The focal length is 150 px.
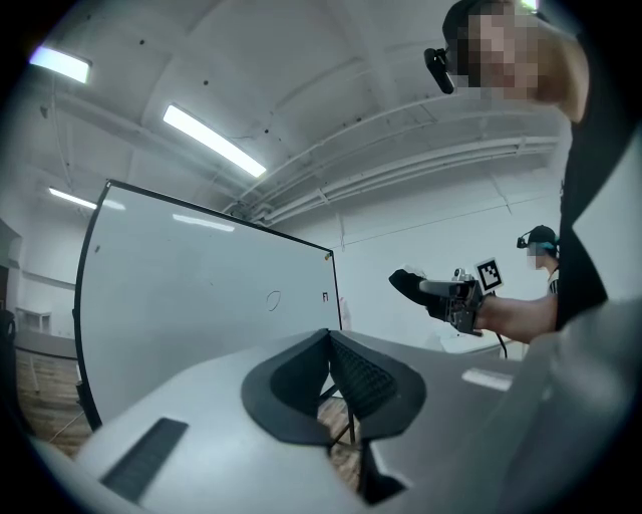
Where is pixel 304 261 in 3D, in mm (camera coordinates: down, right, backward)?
(34, -106, -852)

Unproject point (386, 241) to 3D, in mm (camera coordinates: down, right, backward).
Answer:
(-196, 884, -2010)

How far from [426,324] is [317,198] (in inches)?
88.25

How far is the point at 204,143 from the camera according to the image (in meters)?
1.062

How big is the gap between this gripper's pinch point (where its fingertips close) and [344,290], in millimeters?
2153

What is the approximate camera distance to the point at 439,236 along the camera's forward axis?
1630 millimetres

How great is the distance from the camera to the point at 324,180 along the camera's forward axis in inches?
105.70

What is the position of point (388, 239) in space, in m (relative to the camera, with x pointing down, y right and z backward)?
(-0.224, 0.913, -2.004)

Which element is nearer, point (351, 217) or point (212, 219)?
point (212, 219)

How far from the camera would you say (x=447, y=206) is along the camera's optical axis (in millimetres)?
1623

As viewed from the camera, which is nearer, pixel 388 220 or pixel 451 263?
pixel 451 263

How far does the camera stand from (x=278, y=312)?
628 millimetres

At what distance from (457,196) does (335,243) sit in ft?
6.344

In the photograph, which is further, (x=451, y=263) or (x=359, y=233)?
(x=359, y=233)

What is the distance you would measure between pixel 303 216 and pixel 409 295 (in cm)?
289.4

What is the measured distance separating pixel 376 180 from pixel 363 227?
717 millimetres

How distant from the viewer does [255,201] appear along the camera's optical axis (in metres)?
2.804

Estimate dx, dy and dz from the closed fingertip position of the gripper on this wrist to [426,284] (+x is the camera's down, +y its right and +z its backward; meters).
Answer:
(0.003, 0.192, -0.147)

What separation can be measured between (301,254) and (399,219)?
1717 millimetres

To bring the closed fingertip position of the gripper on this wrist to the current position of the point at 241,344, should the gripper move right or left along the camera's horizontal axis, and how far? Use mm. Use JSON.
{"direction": "left", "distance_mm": 301}

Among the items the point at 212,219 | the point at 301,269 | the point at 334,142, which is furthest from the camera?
the point at 334,142

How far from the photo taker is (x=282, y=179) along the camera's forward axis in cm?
276.7

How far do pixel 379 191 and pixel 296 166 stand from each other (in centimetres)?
153.4

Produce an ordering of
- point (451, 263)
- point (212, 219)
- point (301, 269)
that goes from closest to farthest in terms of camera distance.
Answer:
point (212, 219), point (301, 269), point (451, 263)

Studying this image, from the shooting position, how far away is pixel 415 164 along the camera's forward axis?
5.059 ft

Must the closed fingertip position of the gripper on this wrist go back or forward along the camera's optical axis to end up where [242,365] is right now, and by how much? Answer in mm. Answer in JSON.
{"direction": "back", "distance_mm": 52}

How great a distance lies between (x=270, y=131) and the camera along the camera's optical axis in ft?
6.094
